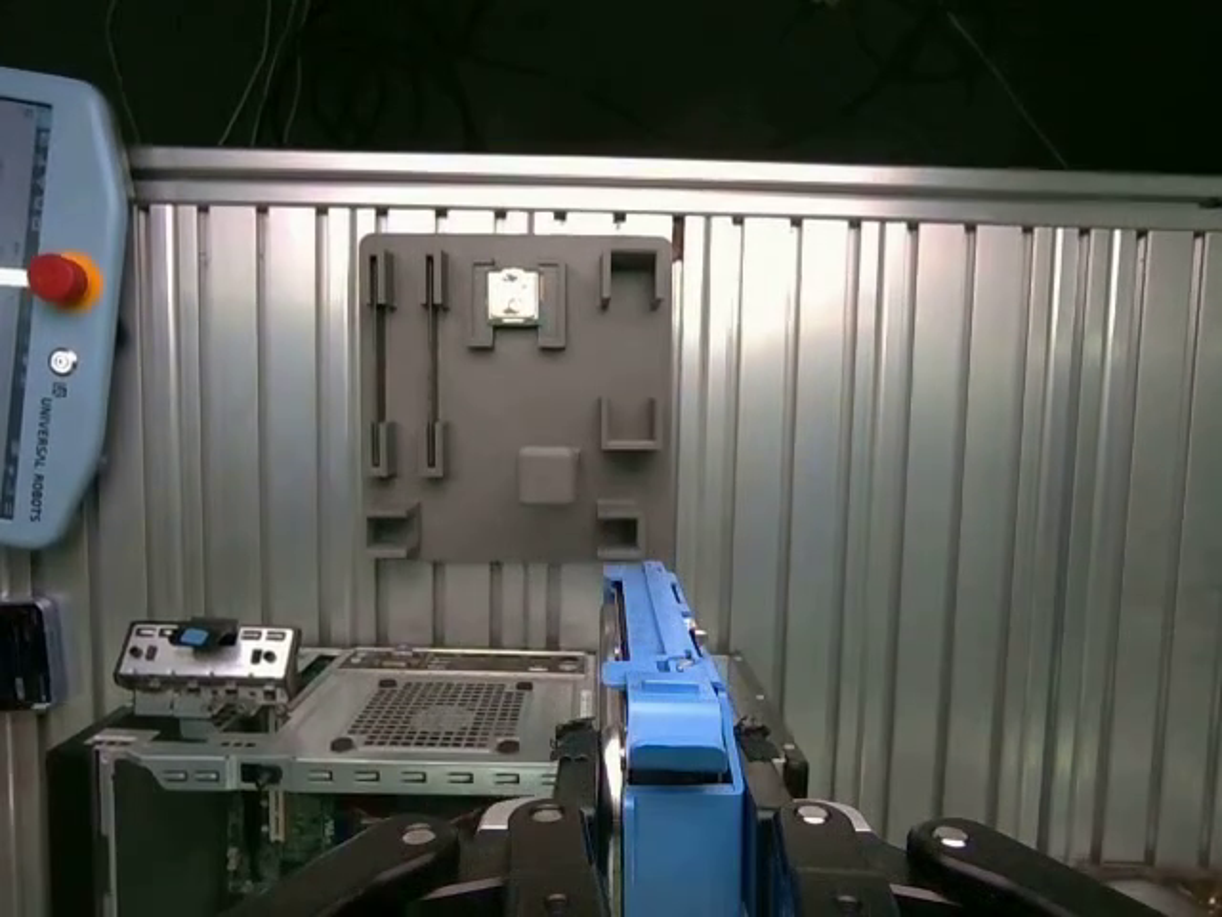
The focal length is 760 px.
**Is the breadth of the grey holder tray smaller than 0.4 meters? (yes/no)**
yes

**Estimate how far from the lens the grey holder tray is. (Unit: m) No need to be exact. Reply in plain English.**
Relative to the camera, the grey holder tray sits at a depth of 0.50 meters.

